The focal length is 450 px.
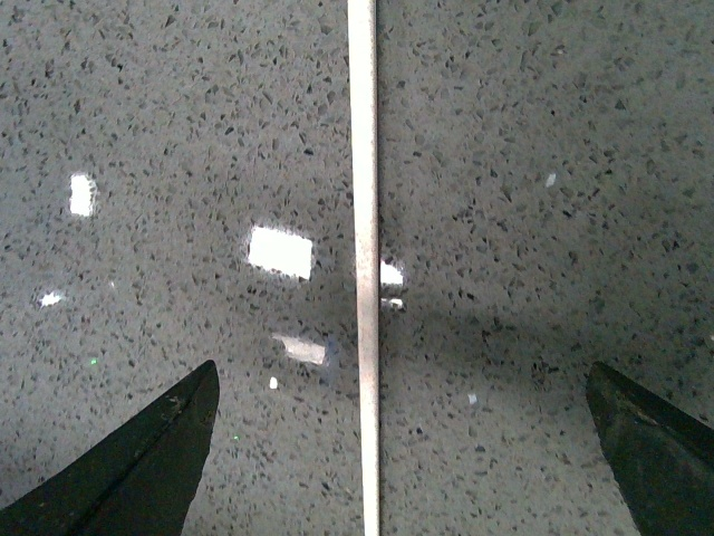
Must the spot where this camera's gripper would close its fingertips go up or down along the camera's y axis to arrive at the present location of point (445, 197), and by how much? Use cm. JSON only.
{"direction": "up", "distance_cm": 4.4}

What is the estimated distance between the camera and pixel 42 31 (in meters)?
0.136

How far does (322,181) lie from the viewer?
0.130m

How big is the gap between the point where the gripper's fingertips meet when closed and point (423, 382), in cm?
4.2

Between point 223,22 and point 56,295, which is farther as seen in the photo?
point 56,295

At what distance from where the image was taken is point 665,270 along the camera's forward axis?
0.117 meters

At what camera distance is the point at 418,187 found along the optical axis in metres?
0.125

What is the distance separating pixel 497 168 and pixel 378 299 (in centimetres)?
5.0

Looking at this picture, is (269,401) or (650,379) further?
(269,401)

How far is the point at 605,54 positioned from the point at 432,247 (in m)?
0.064

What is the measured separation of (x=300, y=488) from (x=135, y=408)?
0.067m

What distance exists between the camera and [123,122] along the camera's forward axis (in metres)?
0.138

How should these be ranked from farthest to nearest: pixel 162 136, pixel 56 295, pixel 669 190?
pixel 56 295
pixel 162 136
pixel 669 190

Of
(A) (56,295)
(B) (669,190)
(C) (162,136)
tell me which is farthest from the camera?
(A) (56,295)

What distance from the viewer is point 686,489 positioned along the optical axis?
0.241 ft

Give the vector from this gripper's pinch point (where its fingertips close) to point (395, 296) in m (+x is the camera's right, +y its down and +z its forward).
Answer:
(0.003, -0.016, 0.033)

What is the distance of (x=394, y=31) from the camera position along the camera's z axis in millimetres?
117

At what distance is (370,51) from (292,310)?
0.079 m

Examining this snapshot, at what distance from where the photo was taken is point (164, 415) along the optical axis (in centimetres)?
7.8

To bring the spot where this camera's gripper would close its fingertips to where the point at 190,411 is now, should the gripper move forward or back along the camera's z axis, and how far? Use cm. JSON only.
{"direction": "back", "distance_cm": 1.7}

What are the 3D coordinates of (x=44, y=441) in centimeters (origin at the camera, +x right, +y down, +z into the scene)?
(-12.4, 6.7, 17.4)

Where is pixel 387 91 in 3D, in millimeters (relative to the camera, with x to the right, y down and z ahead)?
(8, -50, 121)

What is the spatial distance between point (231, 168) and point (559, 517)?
151 millimetres

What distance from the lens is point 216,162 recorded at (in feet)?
0.443

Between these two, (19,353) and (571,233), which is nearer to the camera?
(571,233)

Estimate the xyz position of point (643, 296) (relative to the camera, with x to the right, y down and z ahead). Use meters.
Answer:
(0.078, 0.006, 0.120)
